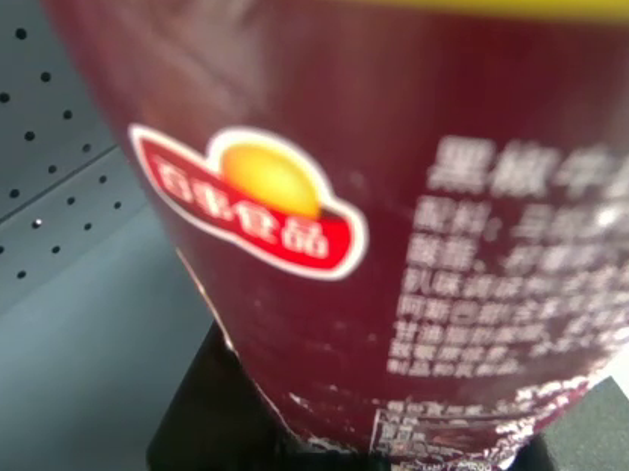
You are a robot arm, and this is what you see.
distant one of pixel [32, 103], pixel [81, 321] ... pixel [81, 321]
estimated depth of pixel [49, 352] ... 0.35 m
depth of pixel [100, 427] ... 0.41 m
